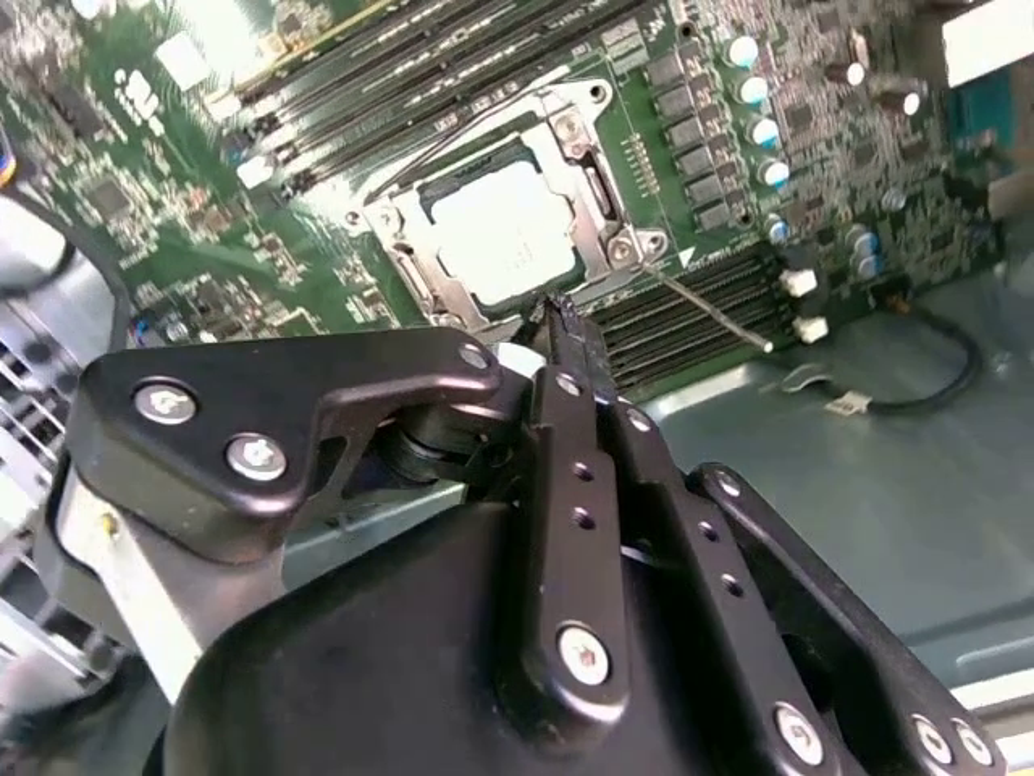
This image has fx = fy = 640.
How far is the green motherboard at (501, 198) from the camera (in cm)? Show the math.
Real size ≈ 32.5 cm
Edges: (44, 198), (963, 198)
Apparent size = 963 − 44 = 919 px
Distance = focal length × real size ÷ apparent size = 640 × 32.5 ÷ 919 = 22.6 cm
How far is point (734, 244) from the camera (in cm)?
23.5
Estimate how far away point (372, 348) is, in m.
0.10
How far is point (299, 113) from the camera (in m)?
0.21
